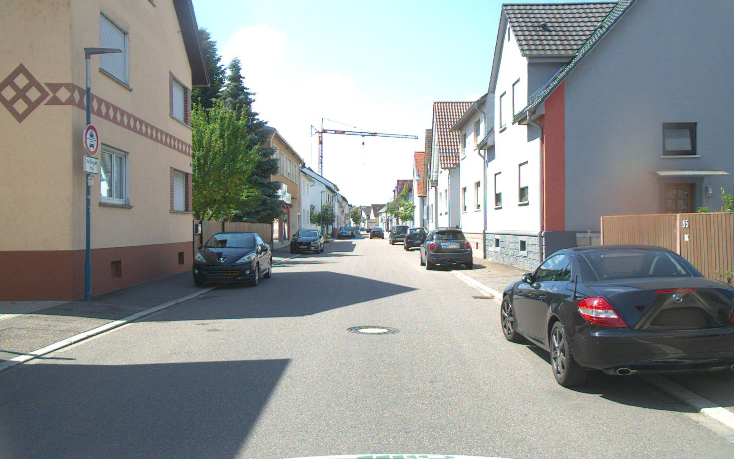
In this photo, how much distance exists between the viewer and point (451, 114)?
4266 cm

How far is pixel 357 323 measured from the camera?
9854mm

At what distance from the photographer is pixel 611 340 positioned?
5.45 metres

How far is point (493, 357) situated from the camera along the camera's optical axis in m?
7.25

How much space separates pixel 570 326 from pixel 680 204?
49.4 ft

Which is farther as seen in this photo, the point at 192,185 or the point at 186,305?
the point at 192,185

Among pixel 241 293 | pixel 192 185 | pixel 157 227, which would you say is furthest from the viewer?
pixel 192 185

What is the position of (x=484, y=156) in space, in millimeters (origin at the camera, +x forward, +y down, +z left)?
(27747, -2967, -5026)

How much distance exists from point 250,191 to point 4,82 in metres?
16.8

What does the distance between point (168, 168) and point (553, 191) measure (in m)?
11.7

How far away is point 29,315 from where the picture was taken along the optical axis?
10.4 meters

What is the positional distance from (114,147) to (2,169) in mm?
2680

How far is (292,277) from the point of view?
19328 mm

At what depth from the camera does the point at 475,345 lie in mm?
8048

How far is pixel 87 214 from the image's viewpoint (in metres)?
12.9

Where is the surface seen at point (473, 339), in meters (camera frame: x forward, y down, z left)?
(8.56, 1.50, -1.40)

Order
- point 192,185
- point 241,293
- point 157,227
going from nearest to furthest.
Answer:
point 241,293
point 157,227
point 192,185

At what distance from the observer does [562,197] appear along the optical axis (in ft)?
61.6

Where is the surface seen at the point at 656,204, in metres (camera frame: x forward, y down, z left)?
(18.62, -0.63, -8.56)

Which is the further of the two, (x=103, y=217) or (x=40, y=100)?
(x=103, y=217)

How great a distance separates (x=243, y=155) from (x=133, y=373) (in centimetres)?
2165

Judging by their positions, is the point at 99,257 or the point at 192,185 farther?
the point at 192,185

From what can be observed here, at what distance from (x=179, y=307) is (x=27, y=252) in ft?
10.2
